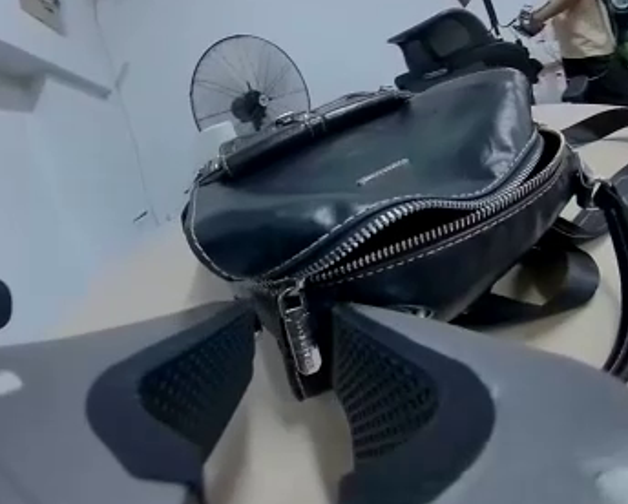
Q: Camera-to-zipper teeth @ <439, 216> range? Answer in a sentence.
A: From the viewpoint of this photo, the zipper teeth @ <439, 216> is 4.4in away.
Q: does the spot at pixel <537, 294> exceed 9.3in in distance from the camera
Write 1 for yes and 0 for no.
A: 0
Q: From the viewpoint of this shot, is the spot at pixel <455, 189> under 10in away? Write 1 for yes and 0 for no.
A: 1
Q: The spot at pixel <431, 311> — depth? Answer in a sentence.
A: The spot at pixel <431, 311> appears at a camera distance of 4.9in.
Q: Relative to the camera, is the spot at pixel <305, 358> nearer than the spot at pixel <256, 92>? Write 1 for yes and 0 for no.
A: 1
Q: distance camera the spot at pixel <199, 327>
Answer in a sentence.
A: The spot at pixel <199, 327> appears at a camera distance of 3.5in.
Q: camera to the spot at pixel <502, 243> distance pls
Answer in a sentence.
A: The distance between the lens and the spot at pixel <502, 243> is 4.1in.
